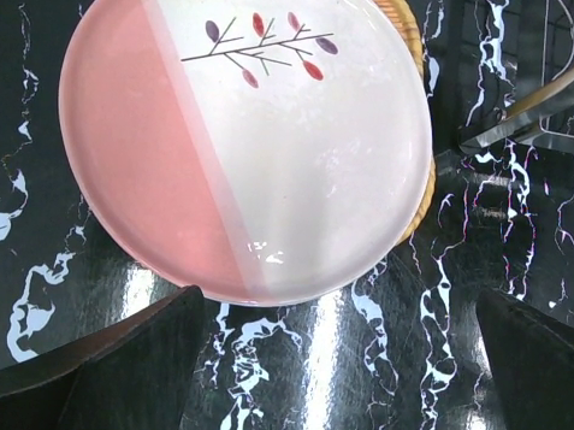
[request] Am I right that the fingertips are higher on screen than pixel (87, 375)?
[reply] Yes.
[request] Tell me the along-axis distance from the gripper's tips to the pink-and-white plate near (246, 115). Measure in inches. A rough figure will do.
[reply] Something like 6 in.
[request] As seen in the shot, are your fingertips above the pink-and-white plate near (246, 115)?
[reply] No.
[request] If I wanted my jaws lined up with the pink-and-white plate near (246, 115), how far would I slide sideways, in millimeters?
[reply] 58 mm to the left or so.
